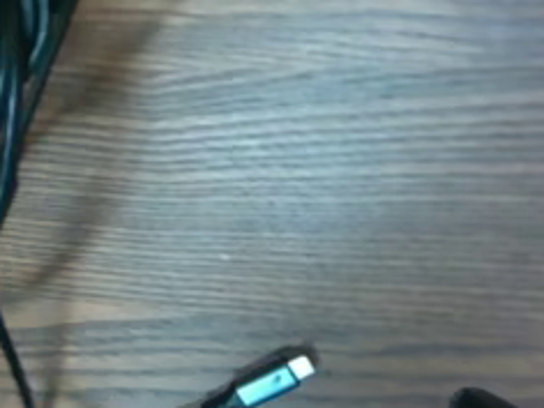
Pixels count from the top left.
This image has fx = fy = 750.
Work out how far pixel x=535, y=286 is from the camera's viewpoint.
27.3 cm.

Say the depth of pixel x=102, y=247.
28.7 cm.

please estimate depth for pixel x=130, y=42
28.2 cm.

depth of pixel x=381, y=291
27.8 cm.

